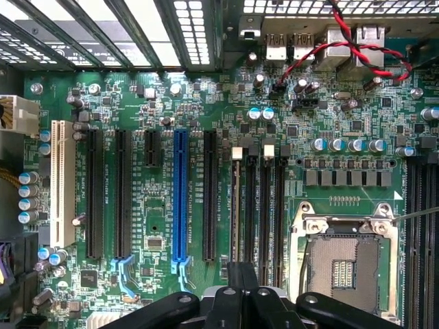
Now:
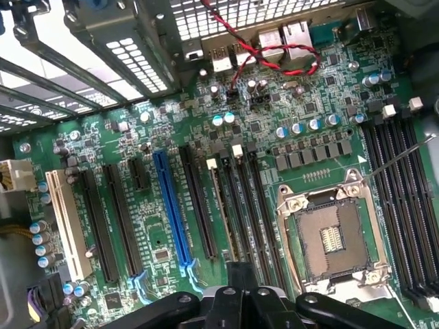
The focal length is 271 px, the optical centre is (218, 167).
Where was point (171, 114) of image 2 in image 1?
[204, 94]
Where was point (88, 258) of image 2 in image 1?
[74, 226]
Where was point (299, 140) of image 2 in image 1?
[335, 158]
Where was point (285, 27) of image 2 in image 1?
[360, 29]
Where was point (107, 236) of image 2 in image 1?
[101, 207]
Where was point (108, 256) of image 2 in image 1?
[96, 229]
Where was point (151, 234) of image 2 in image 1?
[148, 218]
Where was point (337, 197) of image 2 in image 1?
[361, 230]
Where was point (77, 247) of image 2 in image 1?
[65, 211]
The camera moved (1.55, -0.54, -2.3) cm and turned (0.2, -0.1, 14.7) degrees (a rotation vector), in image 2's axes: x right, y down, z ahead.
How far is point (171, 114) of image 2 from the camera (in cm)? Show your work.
Match in image 1: (204, 94)
Lens distortion: small
Without the rotation = (204, 94) rotated by (-0.2, 0.1, -14.7) degrees = (187, 101)
Parallax in x = 187 - 171 = 16 px
Pixels from centre = 187 - 218 = -31 px
Depth = (focal length * move right - pixels from centre * move ahead) / parallax = (271 * 1.55 - (-31) * (-2.3)) / 16 = (420.05 - 71.3) / 16 = 348.75 / 16 = 21.8 cm
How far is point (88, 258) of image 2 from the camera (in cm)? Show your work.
Match in image 1: (74, 226)
Lens distortion: small
Without the rotation = (74, 226) rotated by (-0.2, 0.1, -14.7) degrees = (94, 261)
Parallax in x = 94 - 88 = 6 px, too small to triangulate
Depth by eye ~ 21.5 cm
